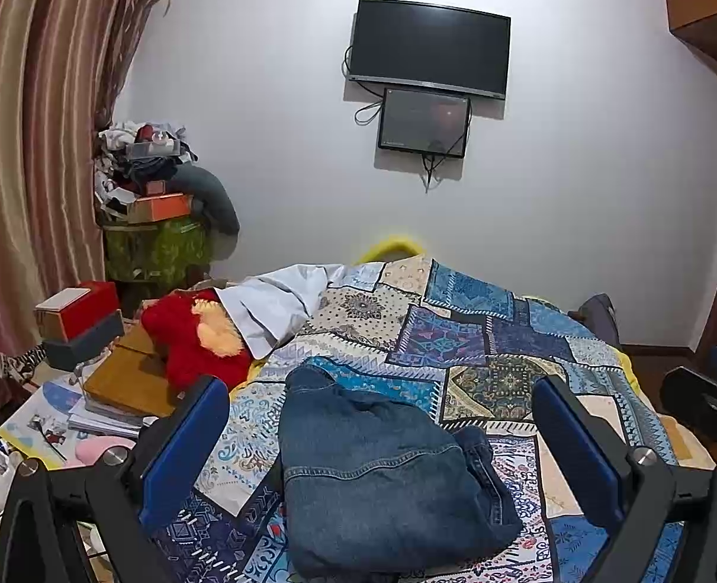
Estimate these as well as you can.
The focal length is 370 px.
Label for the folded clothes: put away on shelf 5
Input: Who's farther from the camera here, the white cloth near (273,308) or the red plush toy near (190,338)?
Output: The white cloth
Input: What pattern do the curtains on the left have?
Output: Vertical stripes
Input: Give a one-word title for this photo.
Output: Bedroom
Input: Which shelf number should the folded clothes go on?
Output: The folded clothes should go on shelf 5.
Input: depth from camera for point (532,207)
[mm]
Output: 1643 millimeters
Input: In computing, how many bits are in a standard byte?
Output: Eight bits
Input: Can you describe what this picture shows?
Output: A folded denim garment lies on a bed with a patchwork cover, between two gripper fingers, with cluttered belongings to the left and screens on the far wall.
